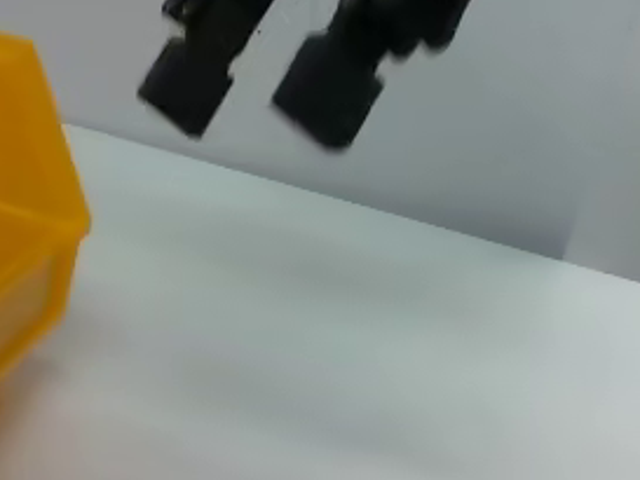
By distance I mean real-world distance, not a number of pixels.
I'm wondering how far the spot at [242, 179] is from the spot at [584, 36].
About 20.4cm
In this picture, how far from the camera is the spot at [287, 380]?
About 57.5cm
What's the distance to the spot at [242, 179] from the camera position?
About 81.9cm
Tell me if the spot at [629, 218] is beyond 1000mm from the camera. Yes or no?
Yes
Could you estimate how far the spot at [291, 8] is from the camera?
About 81.1cm
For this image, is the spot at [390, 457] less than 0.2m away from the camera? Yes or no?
No
